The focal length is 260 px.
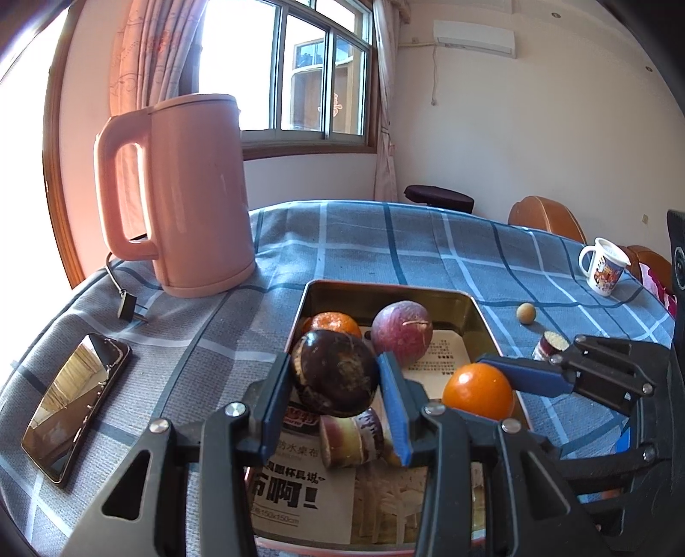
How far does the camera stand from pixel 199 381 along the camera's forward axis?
0.173 m

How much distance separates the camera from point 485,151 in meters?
1.868

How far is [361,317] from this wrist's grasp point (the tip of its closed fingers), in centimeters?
11.6

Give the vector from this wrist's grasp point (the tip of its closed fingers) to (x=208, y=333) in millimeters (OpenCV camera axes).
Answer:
(-114, 1, 85)

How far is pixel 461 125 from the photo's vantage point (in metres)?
1.867

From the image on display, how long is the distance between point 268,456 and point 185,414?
118mm

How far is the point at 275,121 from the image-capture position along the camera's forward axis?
1.193 metres

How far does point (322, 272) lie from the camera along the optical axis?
1.055 ft

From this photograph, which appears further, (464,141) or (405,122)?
(405,122)

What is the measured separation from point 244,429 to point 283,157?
145.8 centimetres

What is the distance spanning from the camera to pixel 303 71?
1.224 meters

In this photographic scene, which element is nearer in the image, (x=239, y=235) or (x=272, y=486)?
(x=272, y=486)

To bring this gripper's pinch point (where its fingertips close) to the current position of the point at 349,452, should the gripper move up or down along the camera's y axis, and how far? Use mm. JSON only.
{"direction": "down", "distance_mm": 47}

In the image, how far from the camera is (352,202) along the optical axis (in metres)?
0.422

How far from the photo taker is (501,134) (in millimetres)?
1700

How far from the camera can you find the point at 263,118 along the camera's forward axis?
115.5 cm

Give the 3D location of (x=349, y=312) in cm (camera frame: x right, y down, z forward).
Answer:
(1.3, 1.7, 24.1)

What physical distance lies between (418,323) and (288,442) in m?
0.119

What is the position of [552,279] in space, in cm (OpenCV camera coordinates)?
(40.5, -2.5, 36.3)

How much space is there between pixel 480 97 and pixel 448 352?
8.640 feet

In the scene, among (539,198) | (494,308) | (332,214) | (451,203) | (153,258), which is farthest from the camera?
(451,203)

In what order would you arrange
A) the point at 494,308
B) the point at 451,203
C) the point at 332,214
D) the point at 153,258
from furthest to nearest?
the point at 451,203 → the point at 332,214 → the point at 494,308 → the point at 153,258

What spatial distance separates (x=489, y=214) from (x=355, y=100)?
1629 millimetres

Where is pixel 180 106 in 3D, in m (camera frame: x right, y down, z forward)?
(-0.150, -0.183, 0.173)

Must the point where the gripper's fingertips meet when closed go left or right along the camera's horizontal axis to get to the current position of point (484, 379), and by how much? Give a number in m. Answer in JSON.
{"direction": "right", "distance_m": 0.070}

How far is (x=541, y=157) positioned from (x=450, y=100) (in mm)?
1006
